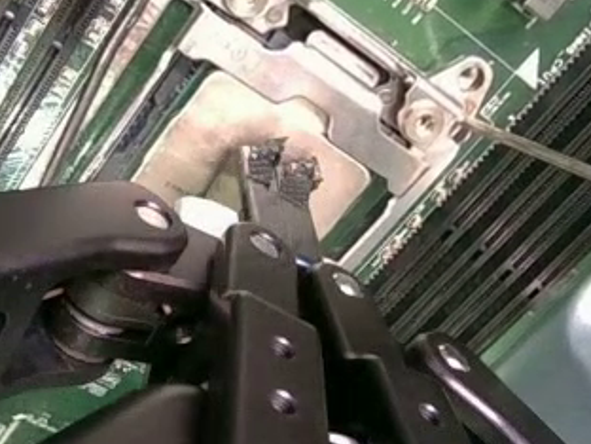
[request] Looking at this photo, is the spot at pixel (508, 302) or the cpu cover at (340, 67) farther from where the picture was taken?
a) the spot at pixel (508, 302)
b) the cpu cover at (340, 67)
[reply] a) the spot at pixel (508, 302)
[request] Estimate the camera's range to the spot at pixel (508, 283).
a) 192 millimetres
b) 48 millimetres
c) 96 millimetres
[reply] a) 192 millimetres
[request] From the viewpoint of this shot, is the spot at pixel (262, 65) under 80 millimetres away?
a) Yes
b) No
[reply] b) No
